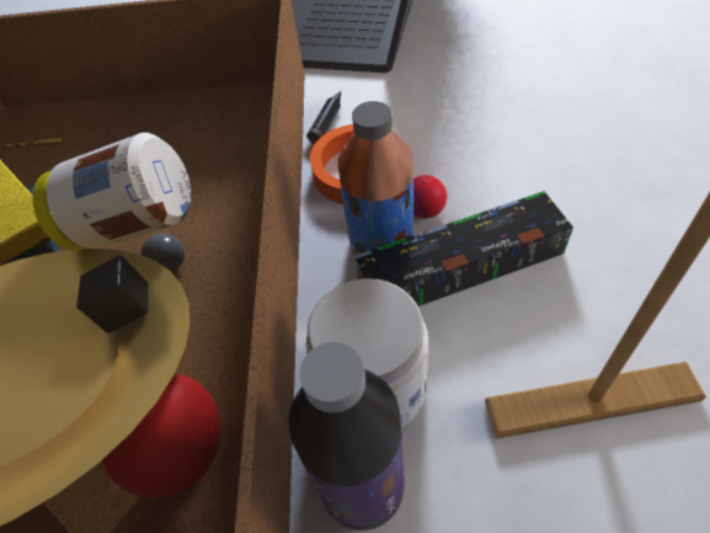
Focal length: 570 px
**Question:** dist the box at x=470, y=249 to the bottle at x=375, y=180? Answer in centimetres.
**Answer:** 10.8 cm

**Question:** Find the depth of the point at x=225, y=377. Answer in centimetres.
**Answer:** 48.0 cm

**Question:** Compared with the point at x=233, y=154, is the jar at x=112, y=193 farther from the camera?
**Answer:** No

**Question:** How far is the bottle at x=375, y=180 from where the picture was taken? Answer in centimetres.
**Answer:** 44.4 cm

